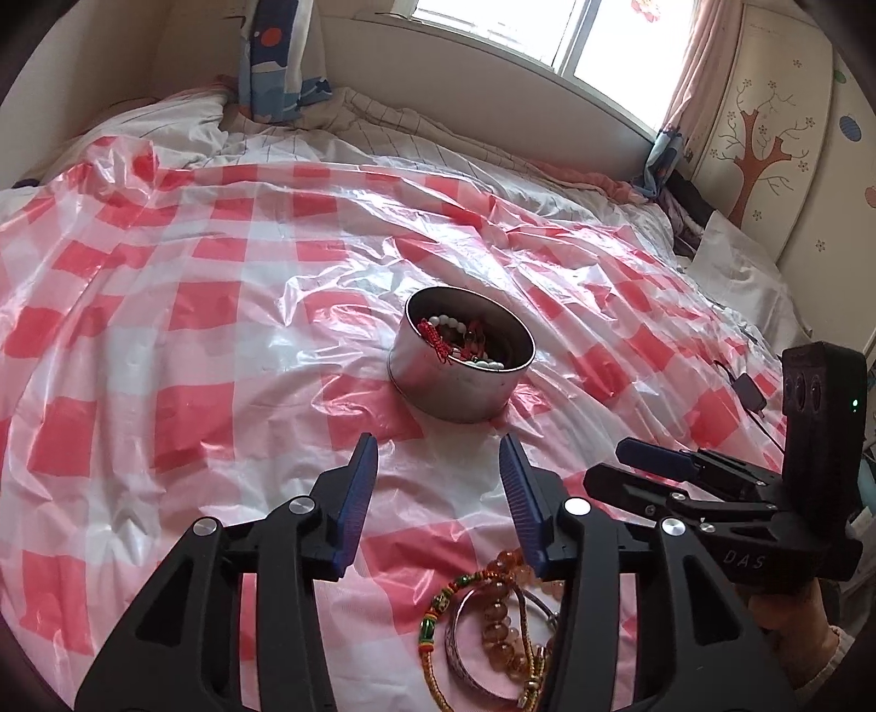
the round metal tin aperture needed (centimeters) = 9
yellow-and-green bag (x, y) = Not visible.
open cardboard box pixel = No open cardboard box in this image.
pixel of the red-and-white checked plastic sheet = (x=191, y=328)
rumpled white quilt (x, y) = (x=382, y=137)
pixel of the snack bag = No snack bag in this image.
